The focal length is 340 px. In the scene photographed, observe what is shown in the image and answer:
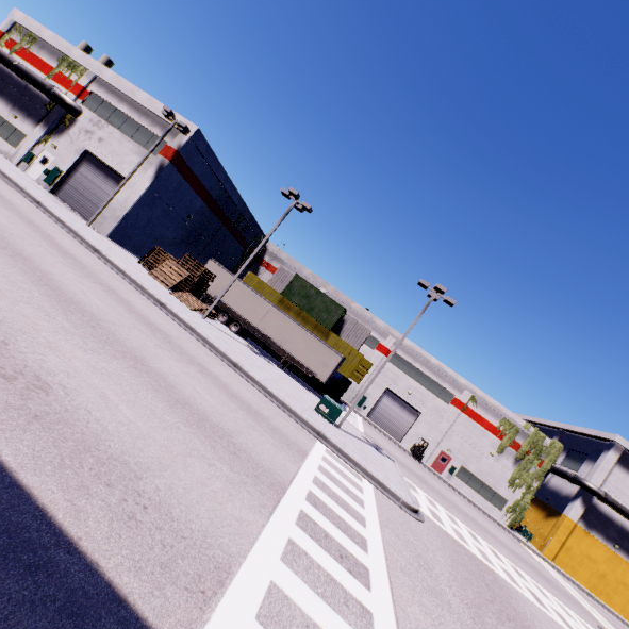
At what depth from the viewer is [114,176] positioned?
27.0 metres

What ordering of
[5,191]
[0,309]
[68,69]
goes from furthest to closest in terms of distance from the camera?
[68,69] → [5,191] → [0,309]

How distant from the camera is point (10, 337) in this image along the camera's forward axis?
5.88 meters

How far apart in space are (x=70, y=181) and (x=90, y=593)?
3277 centimetres

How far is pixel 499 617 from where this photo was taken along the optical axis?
33.3 feet

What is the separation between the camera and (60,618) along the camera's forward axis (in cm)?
279

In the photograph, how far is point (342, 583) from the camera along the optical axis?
19.9ft

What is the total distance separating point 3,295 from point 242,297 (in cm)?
2349

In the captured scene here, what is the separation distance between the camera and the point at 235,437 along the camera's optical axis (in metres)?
8.71

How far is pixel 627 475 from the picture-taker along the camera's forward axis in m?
38.1

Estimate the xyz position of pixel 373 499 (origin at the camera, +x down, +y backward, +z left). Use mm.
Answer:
(6685, -12240, -2106)

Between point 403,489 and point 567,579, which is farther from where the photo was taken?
point 567,579

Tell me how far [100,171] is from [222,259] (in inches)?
627

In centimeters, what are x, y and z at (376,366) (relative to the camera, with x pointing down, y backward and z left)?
(661, -4288, -776)

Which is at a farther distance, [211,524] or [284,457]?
[284,457]

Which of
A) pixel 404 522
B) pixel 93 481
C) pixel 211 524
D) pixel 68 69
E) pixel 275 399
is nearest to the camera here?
pixel 93 481

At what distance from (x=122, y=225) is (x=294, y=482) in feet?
81.9

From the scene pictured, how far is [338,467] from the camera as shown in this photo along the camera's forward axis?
13.0 metres

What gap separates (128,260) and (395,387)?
3252cm

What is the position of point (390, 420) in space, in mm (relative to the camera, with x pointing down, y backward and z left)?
(13174, -41975, -9314)

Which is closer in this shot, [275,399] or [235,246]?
[275,399]

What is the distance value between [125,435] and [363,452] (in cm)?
1445

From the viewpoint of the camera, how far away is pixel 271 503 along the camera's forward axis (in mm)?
6922
